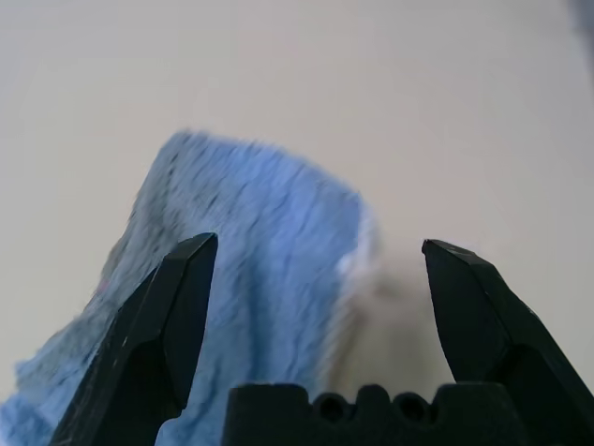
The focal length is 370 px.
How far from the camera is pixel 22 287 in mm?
170

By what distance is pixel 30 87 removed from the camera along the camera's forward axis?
0.231m

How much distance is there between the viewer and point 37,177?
0.660ft

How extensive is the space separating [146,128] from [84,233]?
0.251ft

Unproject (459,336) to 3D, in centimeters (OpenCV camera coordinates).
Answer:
(4.3, 3.0, 9.8)

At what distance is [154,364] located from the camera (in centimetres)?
7.6

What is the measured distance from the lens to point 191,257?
9.8cm

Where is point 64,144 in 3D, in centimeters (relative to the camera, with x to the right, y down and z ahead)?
(-13.7, -4.6, 21.4)

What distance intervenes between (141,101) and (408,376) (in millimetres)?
226

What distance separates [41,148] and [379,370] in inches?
8.81

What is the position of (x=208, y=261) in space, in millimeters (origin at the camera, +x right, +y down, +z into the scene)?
(-27, 12, 114)

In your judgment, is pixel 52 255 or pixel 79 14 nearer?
pixel 52 255

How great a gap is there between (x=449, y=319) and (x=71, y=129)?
229mm

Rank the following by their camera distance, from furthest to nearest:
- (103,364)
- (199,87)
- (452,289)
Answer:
(199,87) → (452,289) → (103,364)

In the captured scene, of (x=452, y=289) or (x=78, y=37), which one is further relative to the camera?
(x=78, y=37)

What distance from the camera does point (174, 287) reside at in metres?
0.086

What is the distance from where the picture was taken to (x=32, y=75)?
23.6 cm

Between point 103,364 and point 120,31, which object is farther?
point 120,31

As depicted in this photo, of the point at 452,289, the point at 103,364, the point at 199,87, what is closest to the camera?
the point at 103,364

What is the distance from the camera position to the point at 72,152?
0.695ft

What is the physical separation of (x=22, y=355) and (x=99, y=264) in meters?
0.049

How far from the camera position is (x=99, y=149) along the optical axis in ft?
0.707
